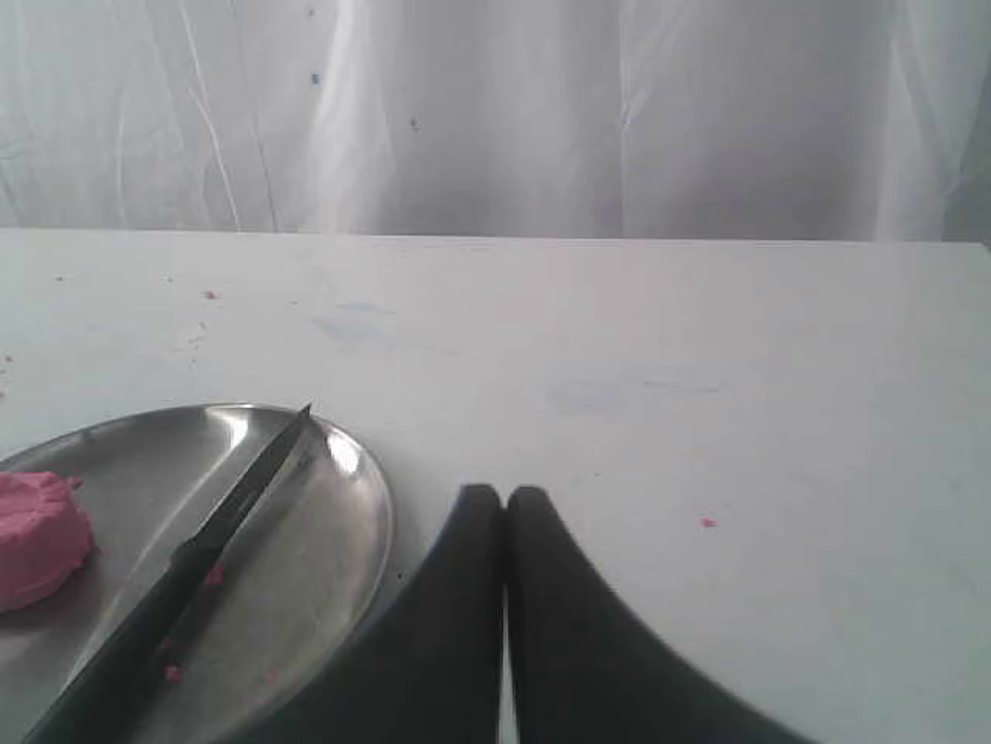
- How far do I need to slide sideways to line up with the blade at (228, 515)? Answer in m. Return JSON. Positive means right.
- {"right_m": -0.134}
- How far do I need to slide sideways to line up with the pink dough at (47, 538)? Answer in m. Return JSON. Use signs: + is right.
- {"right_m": -0.207}
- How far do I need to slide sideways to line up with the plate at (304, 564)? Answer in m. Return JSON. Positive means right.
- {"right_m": -0.088}
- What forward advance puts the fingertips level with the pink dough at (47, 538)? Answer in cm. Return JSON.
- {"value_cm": 20.5}
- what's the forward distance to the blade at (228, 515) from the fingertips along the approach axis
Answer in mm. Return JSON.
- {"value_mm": 237}
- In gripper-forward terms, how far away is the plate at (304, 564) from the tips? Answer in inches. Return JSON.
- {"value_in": 7.9}
